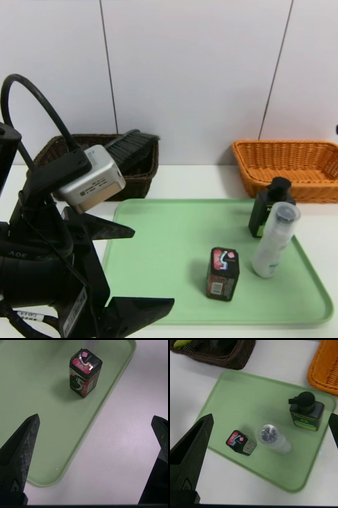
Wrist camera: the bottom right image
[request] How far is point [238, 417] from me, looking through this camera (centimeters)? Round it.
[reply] Relative to the camera, point [238, 417] sits at a depth of 46cm.
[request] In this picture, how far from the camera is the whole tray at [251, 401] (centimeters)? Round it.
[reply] The camera sees the whole tray at [251, 401] at a depth of 47cm.
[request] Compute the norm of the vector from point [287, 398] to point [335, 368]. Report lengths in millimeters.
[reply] The estimated distance from point [335, 368] to point [287, 398] is 150mm.
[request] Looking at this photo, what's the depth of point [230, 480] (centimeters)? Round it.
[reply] The estimated depth of point [230, 480] from the camera is 41cm.
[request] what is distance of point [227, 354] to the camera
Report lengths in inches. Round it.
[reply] Point [227, 354] is at a depth of 22in.
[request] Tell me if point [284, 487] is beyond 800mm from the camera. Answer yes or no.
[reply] No.
